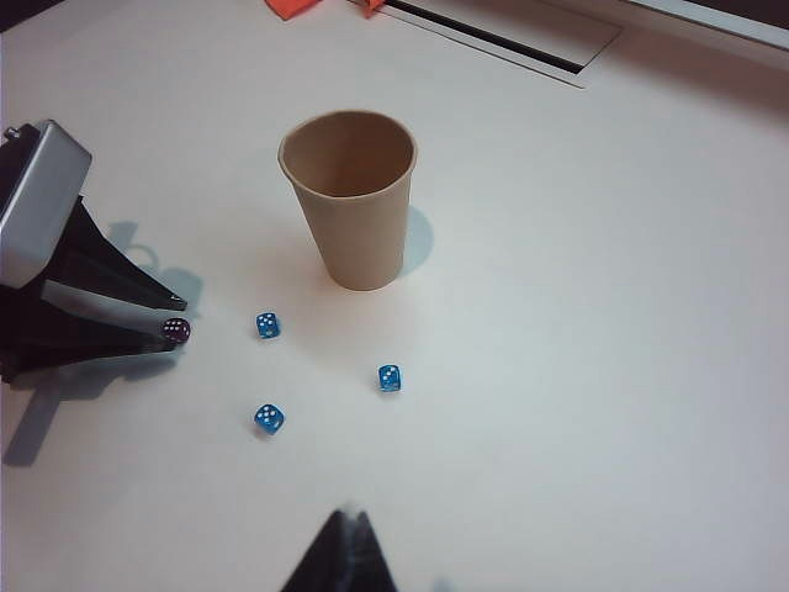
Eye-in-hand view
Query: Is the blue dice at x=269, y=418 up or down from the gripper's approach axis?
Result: Down
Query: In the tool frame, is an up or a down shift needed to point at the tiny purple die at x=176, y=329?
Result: Down
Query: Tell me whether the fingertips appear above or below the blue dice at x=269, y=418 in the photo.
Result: Below
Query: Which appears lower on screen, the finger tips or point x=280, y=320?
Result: The finger tips
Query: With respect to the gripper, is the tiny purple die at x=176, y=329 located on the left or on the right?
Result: Left
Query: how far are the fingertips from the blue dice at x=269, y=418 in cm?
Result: 22.1 cm
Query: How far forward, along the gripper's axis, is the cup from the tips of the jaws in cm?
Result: 28.1 cm
